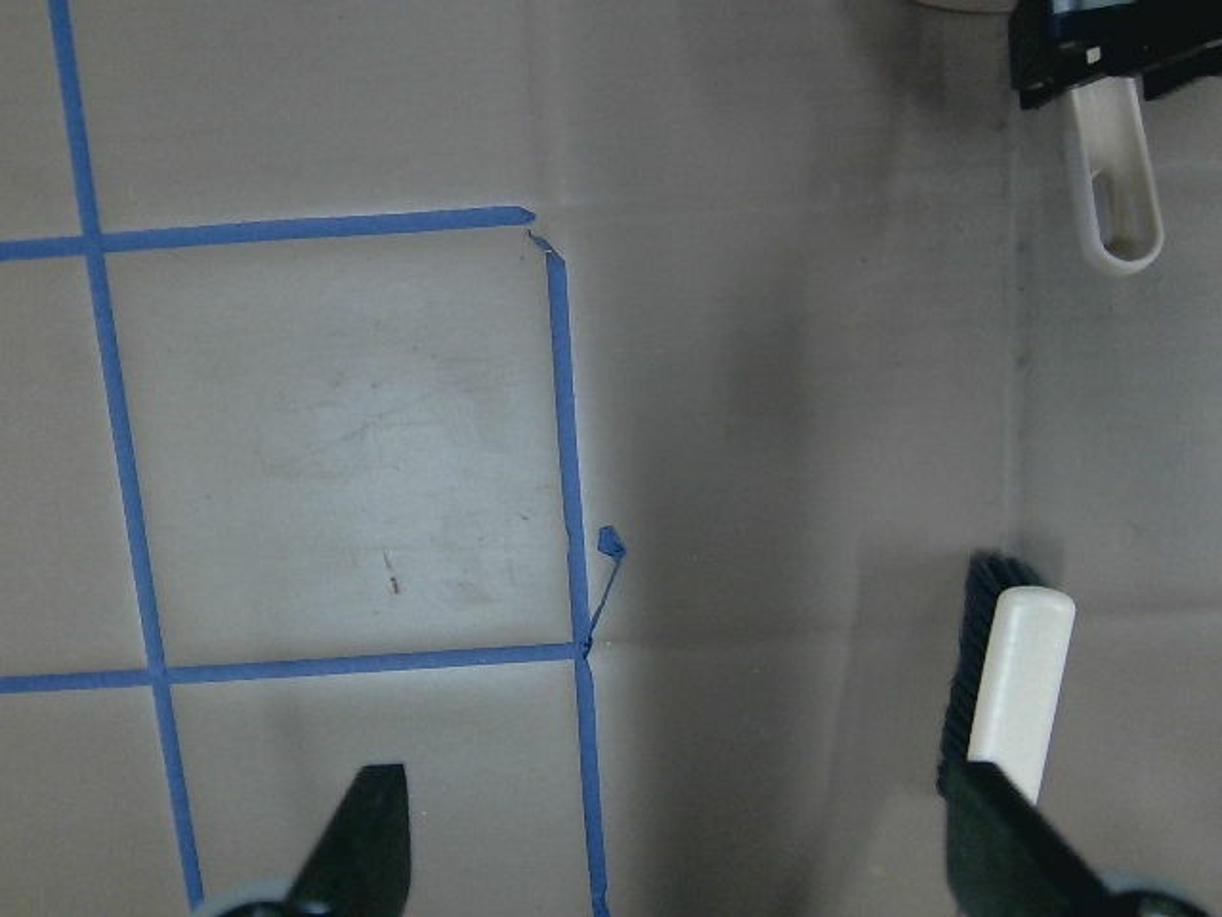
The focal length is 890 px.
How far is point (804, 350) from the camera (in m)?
0.474
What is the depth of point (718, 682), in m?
0.504
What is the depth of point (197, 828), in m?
0.518
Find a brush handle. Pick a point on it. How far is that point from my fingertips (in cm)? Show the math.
Where the fingertips would meet: at (684, 779), depth ≈ 16.0 cm
Brush handle: at (1033, 621), depth ≈ 44.0 cm
Ahead = object depth - fingertip depth = 44.0 - 16.0 = 28.0 cm
Right of the fingertips ≈ 19.6 cm
Down from the fingertips ≈ 2.2 cm
Distance = √(ahead² + right² + down²) = √(28.0² + 19.6² + 2.2²) = 34.2 cm
